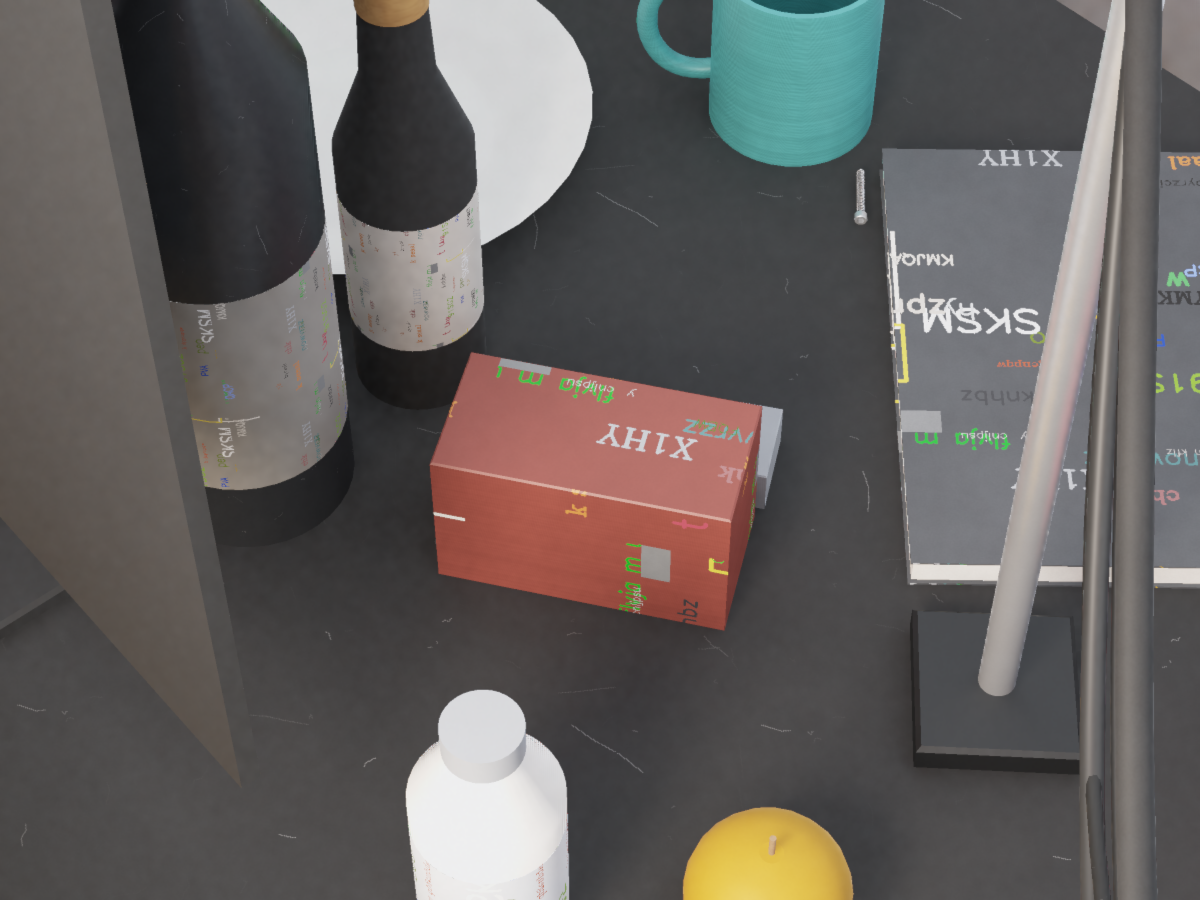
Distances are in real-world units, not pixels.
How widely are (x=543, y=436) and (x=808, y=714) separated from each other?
0.158 metres

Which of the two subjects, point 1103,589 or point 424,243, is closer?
point 1103,589

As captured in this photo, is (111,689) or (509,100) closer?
(111,689)

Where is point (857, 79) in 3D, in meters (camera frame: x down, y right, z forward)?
(-0.177, 0.123, 1.235)

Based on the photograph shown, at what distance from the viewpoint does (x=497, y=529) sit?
1073mm

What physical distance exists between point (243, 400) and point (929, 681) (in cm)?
30.1

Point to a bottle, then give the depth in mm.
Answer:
[487, 808], 898 mm

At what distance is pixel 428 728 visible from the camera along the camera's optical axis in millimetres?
1059

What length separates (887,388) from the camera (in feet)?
3.853

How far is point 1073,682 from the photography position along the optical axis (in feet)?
3.461

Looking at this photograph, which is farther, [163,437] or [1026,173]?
[1026,173]

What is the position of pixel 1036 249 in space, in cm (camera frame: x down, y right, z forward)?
(-9.3, 20.4, 120.8)

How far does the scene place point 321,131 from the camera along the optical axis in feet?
4.182

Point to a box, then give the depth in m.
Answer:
(596,489), 1.041 m

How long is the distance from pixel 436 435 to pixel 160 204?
0.771 feet

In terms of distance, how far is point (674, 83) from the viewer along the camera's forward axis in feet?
4.271

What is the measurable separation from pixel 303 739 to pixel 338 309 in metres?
0.237

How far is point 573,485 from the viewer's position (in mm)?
1042

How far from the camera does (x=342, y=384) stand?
1096 mm
